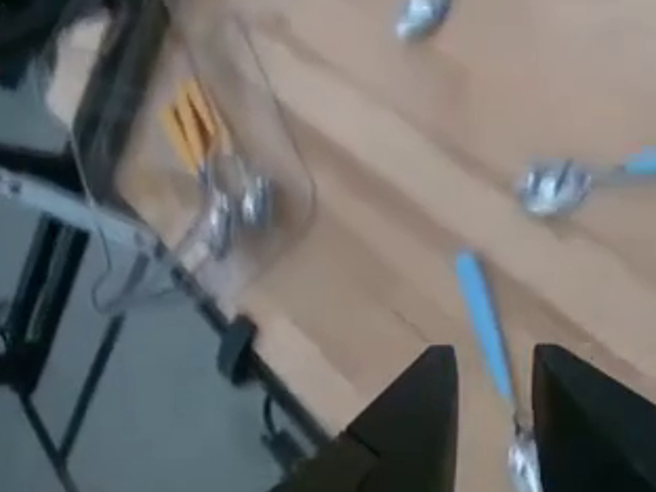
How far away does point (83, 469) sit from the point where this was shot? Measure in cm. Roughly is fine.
Its depth is about 252 centimetres.
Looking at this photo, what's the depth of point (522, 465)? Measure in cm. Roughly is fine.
That's 38 centimetres.
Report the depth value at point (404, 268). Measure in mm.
Somewhere near 468 millimetres.
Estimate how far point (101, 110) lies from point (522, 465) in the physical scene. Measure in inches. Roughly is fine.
I'd say 21 inches.
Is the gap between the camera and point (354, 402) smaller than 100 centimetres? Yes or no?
Yes.
